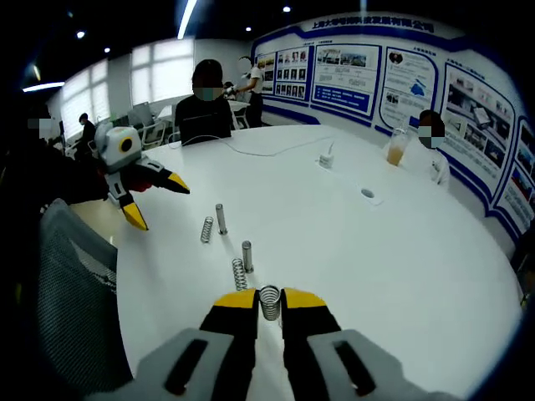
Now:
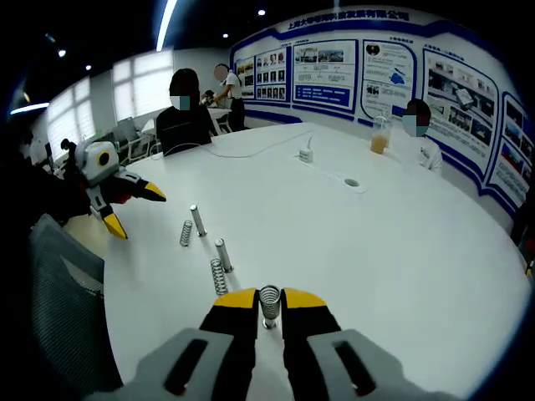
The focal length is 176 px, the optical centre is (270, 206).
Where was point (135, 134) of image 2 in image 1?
[150, 119]
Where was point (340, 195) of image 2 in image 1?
[357, 205]
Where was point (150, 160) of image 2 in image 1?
[167, 149]
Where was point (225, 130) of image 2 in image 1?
[241, 124]
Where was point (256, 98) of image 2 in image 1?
[274, 94]
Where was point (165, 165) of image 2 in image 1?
[183, 155]
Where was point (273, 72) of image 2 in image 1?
[294, 69]
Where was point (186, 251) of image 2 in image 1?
[207, 248]
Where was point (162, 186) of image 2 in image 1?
[185, 178]
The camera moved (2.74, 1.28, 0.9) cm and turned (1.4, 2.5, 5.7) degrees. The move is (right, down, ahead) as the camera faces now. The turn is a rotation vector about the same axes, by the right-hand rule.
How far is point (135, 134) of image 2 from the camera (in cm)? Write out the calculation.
Same point in image 1: (150, 119)
Lens distortion: too large to triangulate
Depth ≈ 180.4 cm
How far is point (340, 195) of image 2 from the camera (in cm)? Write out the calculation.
Same point in image 1: (357, 205)
Lens distortion: too large to triangulate
Depth ≈ 38.7 cm
